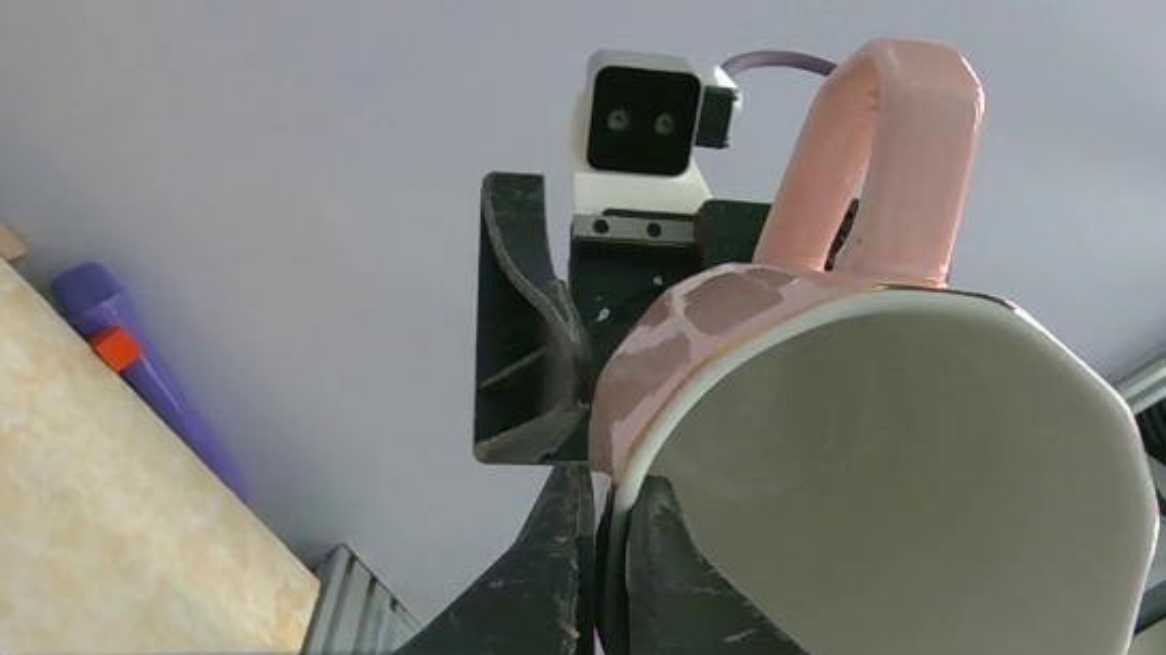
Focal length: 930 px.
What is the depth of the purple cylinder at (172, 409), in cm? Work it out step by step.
Actual size ~ 21.8 cm
Edge pixels: (69, 270), (235, 492)
Size in the image = sqrt((235 - 69)**2 + (492 - 270)**2) = 277 px
Depth = focal length * actual size / size in the image = 930 * 21.8 / 277 = 73.2 cm
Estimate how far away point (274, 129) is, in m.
0.711
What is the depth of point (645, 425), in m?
0.125
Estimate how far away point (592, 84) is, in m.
0.345
